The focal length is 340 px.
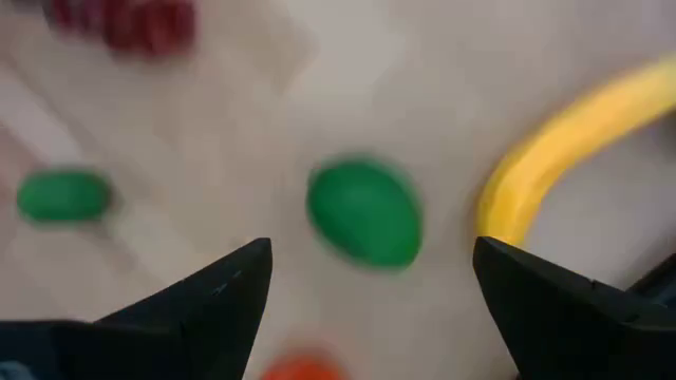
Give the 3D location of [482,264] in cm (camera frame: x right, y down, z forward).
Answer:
(4.3, 2.2, 10.2)

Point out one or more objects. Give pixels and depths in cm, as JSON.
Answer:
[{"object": "green fruit", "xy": [363, 211], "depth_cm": 19.5}, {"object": "banana", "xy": [559, 148], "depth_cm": 20.4}]

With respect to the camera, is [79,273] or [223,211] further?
[79,273]

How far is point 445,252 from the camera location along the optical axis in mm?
251

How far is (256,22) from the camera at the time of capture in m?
0.25

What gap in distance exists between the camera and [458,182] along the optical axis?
0.24m

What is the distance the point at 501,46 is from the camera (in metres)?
0.23

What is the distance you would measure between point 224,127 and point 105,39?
0.10 meters

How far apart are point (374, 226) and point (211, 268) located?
124mm

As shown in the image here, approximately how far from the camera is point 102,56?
0.28 m

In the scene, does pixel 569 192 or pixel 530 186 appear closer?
pixel 530 186

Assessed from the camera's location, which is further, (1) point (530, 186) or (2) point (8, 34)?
(2) point (8, 34)

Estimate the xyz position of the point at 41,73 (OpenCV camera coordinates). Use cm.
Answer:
(-25.1, -10.0, 28.5)

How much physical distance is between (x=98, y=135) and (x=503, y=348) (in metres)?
0.36

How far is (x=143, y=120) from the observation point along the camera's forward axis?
0.28 m

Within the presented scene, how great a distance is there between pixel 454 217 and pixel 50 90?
0.35 metres

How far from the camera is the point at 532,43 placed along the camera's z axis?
0.747ft

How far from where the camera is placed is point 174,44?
0.25 metres
